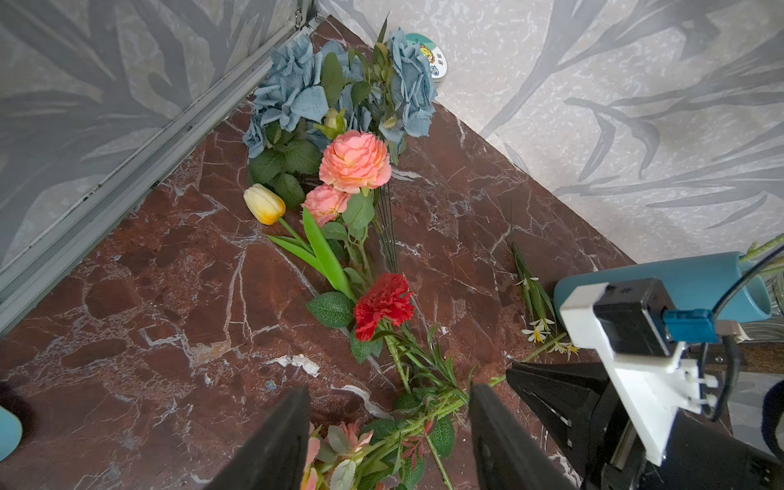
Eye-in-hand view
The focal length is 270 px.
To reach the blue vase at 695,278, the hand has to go right.
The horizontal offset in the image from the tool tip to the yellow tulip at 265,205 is 13.5 centimetres to the left.
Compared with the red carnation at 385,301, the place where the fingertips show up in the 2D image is lower.
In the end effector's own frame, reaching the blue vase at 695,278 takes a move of 36.3 centimetres to the right, 9.3 centimetres down and 21.0 centimetres forward.
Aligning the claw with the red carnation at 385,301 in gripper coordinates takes 0.5 centimetres to the left and 8.2 centimetres down.
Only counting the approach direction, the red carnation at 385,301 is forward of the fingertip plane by 15.5 centimetres.
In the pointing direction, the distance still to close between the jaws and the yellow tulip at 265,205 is 22.0 centimetres.
